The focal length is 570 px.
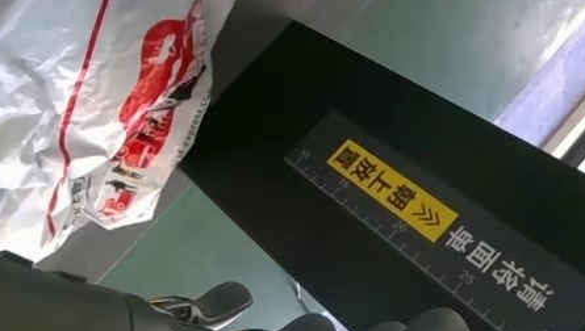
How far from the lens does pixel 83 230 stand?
43.4 cm

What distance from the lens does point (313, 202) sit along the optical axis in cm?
36.4

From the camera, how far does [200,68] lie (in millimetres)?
367

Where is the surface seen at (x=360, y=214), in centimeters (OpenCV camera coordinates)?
(4.2, 3.1, 34.8)

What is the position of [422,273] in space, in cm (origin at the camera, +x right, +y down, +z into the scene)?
(7.3, 6.1, 31.4)

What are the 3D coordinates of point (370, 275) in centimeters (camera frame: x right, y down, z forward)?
(4.5, 6.4, 32.5)

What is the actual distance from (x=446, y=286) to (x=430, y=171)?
0.249 ft

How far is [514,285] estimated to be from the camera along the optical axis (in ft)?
0.966

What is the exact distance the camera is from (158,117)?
1.200 feet

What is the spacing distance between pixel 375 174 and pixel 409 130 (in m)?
0.038

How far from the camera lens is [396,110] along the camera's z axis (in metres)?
0.382

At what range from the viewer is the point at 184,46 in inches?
13.74

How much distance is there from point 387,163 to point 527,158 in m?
0.085

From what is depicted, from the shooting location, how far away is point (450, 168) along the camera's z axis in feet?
1.131

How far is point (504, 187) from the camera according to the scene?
1.074 feet
